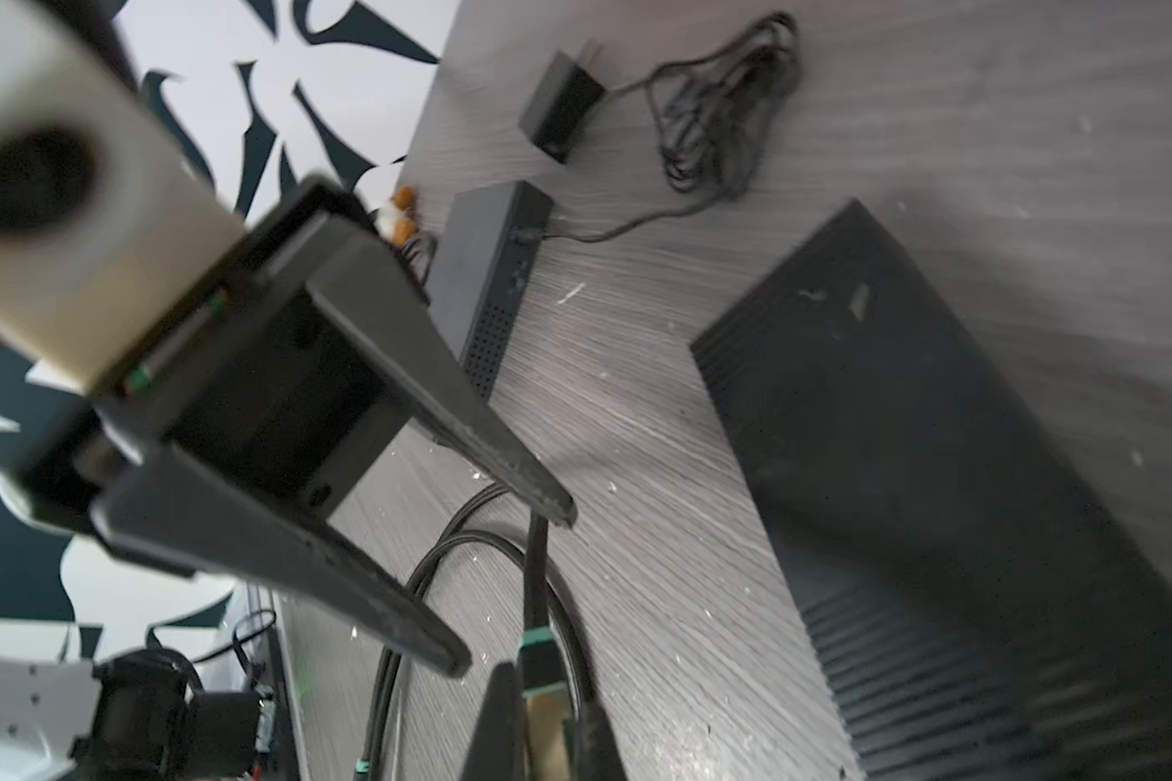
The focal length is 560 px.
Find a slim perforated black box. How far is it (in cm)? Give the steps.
Location: (1042, 705)
Endpoints: (830, 690), (1090, 490)
Size in pixels = sqrt((1090 - 830)^2 + (690 - 490)^2) = 328 px
Actual size: about 6.6 cm
Distance = focal length * actual size / size in pixels = 560 * 6.6 / 328 = 11.3 cm
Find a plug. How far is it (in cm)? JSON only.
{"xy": [560, 104], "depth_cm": 32.7}
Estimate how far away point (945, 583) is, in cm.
12.0
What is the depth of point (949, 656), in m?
0.116
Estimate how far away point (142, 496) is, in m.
0.112
